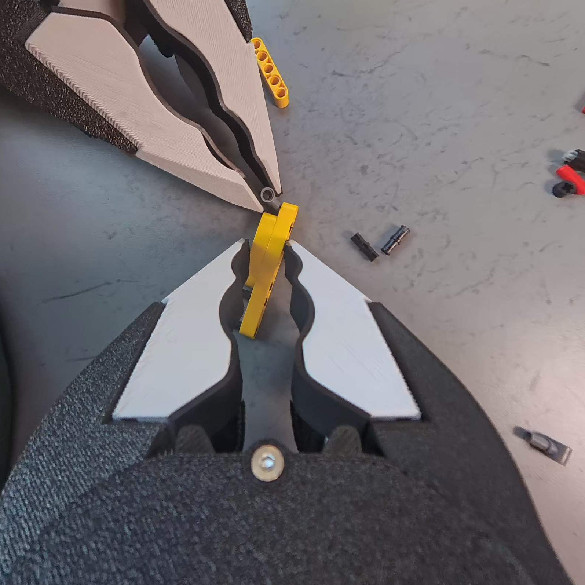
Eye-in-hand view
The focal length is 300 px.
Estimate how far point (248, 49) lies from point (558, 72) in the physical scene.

15.6 centimetres

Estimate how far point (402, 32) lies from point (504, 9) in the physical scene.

5.1 centimetres

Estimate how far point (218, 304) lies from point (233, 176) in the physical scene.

6.6 centimetres

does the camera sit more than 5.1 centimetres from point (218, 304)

yes

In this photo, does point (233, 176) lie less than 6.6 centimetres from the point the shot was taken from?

no

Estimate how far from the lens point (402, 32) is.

15.4 centimetres

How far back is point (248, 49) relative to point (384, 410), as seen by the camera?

4.1 centimetres

